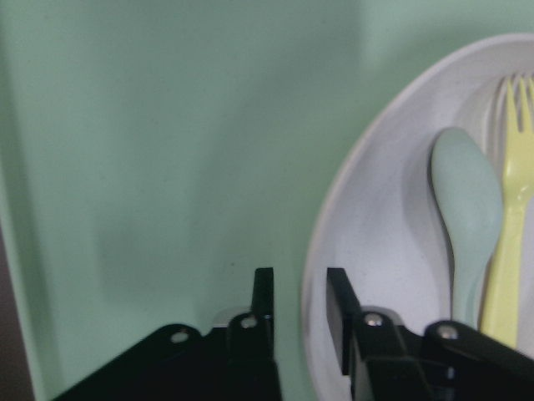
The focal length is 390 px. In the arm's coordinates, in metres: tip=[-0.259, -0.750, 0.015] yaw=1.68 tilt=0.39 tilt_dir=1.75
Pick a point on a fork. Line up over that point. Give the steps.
Fork: at (499, 321)
Going straight down, the gripper lands at: (301, 293)
Offset right in the image ≈ 0.114 m
Offset up in the image ≈ -0.036 m
Image right, in the arm's axes = (cos(yaw), sin(yaw)) = (cos(1.68), sin(1.68)) = (-0.109, 0.994)
Image up, in the arm's axes = (-sin(yaw), cos(yaw)) = (-0.994, -0.109)
Move = offset right × image right + offset up × image up = 0.114 × (-0.109, 0.994) + (-0.036) × (-0.994, -0.109) = (0.023, 0.117) m
Target = tip + move = (-0.259, -0.750) + (0.023, 0.117) = (-0.236, -0.633) m
Length of the move = √(0.023² + 0.117²) = 0.119 m
Already lined up (within 0.02 m)? 0.119 ≥ 0.02, so no
